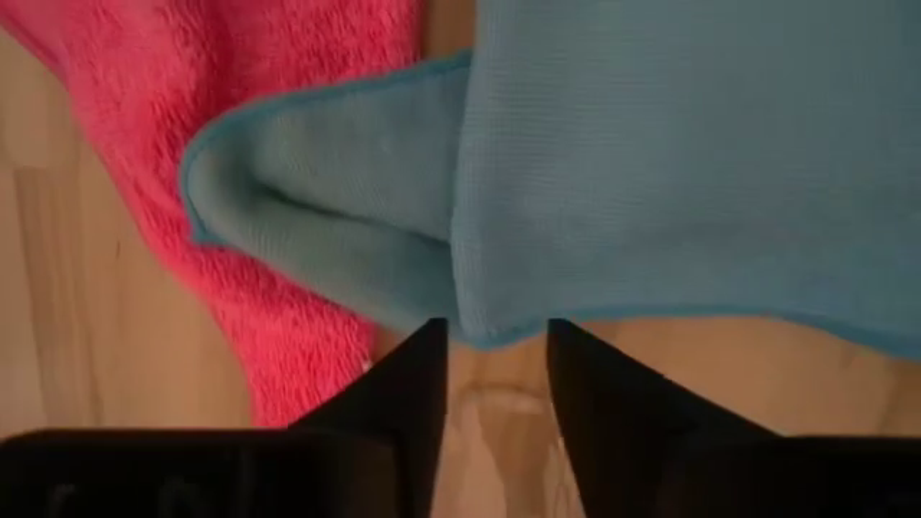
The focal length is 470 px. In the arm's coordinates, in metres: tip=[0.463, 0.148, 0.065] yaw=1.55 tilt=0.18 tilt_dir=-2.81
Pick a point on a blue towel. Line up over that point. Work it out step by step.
Blue towel: at (651, 163)
Where the gripper would land: (504, 300)
Gap right in the image ≈ 0.043 m
Gap up in the image ≈ 0.043 m
Image right, in the arm's axes = (cos(yaw), sin(yaw)) = (cos(1.55), sin(1.55)) = (0.021, 1.000)
Image up, in the arm's axes = (-sin(yaw), cos(yaw)) = (-1.000, 0.021)
Move = gap right × image right + gap up × image up = 0.043 × (0.021, 1.000) + 0.043 × (-1.000, 0.021) = (-0.042, 0.044) m
New position = tip + move = (0.463, 0.148) + (-0.042, 0.044) = (0.421, 0.192) m
Distance to move = √((-0.042)² + 0.044²) = 0.061 m
Lined up before moving (within 0.02 m)? 0.061 ≥ 0.02, so no
